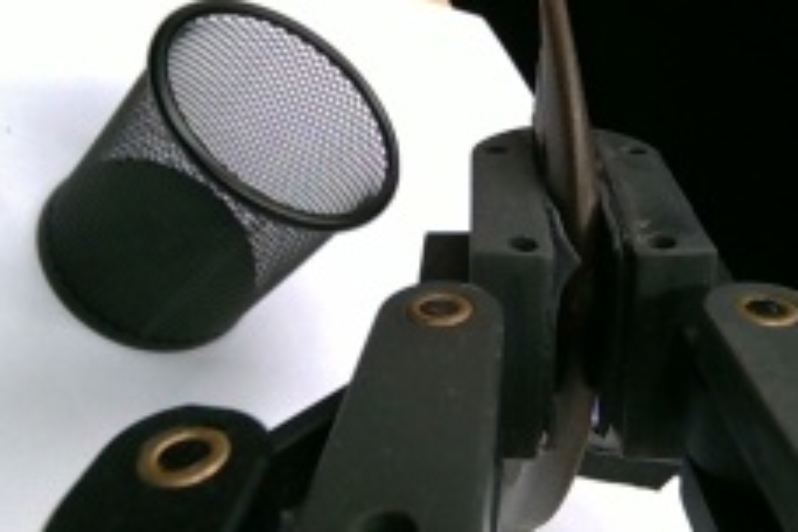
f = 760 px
[request] Edge to edge, how wide is the pen cup, in millimeters?
[reply] 74
[request] How long is the pen cup please, in millimeters?
[reply] 127
